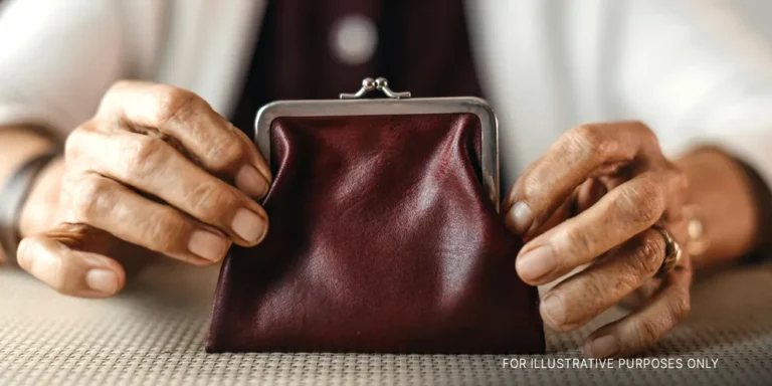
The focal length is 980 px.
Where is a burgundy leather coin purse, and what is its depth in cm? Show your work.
Position in the image: (378, 235)
Edge pixels: (224, 262), (499, 217)
Span in the image = sqrt((499 - 224)**2 + (262 - 217)**2) = 279 px
Actual span ~ 10.0 cm
Depth = focal length * actual span / span in the image = 980 * 10.0 / 279 = 35.1 cm
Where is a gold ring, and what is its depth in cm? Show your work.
Position in the image: (668, 250)
Edge pixels: (662, 227), (671, 269)
Span in the image = sqrt((671 - 662)**2 + (269 - 227)**2) = 43 px
Actual span ~ 1.7 cm
Depth = focal length * actual span / span in the image = 980 * 1.7 / 43 = 38.7 cm
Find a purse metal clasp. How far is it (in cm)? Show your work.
Position in the image: (373, 86)
Edge pixels: (341, 92), (409, 91)
Span in the image = sqrt((409 - 341)**2 + (92 - 91)**2) = 68 px
Actual span ~ 2.6 cm
Depth = focal length * actual span / span in the image = 980 * 2.6 / 68 = 37.5 cm
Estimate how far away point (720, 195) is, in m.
0.489
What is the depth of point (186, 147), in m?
0.356
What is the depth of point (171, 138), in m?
0.365
